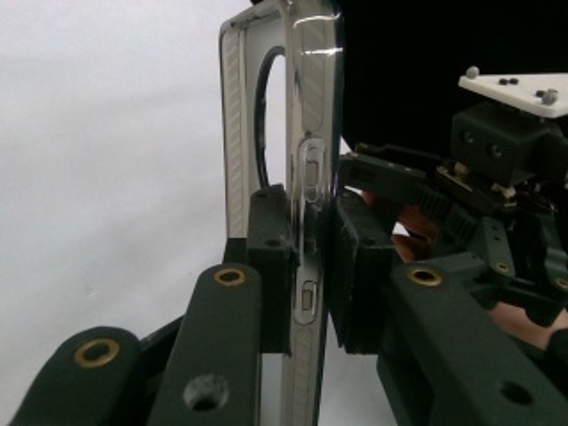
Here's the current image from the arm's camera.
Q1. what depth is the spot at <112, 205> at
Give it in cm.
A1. The spot at <112, 205> has a depth from the camera of 23.1 cm.

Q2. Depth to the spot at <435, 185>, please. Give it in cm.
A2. Looking through the camera, the spot at <435, 185> is about 22.4 cm away.

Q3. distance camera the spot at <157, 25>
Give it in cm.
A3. Looking through the camera, the spot at <157, 25> is about 33.8 cm away.

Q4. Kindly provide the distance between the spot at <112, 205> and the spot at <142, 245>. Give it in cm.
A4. Going straight from the spot at <112, 205> to the spot at <142, 245> covers 3.1 cm.

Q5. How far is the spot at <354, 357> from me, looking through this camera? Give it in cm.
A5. Seen from the camera, the spot at <354, 357> lies at a depth of 33.2 cm.

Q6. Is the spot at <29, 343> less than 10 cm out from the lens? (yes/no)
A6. no

